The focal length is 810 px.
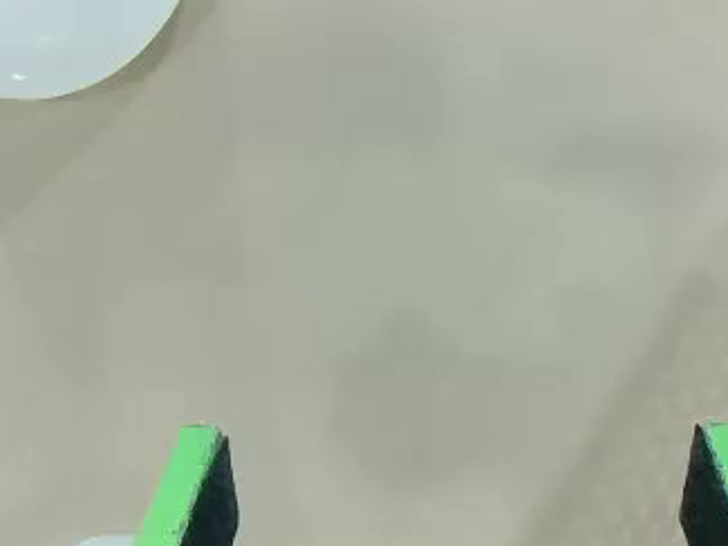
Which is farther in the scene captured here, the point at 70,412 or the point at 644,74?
the point at 644,74

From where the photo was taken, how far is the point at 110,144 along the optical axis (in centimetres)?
25.9

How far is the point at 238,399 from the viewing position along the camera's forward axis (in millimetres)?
257

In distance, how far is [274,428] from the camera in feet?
0.84

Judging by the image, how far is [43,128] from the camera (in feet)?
0.84

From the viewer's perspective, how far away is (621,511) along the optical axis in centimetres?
26.4

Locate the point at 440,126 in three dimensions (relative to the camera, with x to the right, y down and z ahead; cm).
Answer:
(2.5, -4.9, 26.9)

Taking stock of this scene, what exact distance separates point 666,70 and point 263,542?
0.716ft

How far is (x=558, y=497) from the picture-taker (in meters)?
0.26

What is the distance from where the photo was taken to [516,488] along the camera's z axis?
262 mm

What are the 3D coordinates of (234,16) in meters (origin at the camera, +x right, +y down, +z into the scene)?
(-0.045, -0.086, 0.266)

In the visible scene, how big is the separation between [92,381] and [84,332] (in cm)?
1.6

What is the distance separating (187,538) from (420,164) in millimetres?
177

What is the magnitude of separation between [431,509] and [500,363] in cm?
5.3

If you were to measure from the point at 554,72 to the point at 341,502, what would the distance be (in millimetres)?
163

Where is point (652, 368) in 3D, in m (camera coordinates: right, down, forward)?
(0.100, 0.034, 0.269)

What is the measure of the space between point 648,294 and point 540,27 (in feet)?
0.33

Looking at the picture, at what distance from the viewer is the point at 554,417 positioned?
26.5 cm

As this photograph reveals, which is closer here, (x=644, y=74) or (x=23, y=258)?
(x=23, y=258)

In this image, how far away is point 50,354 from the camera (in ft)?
0.83
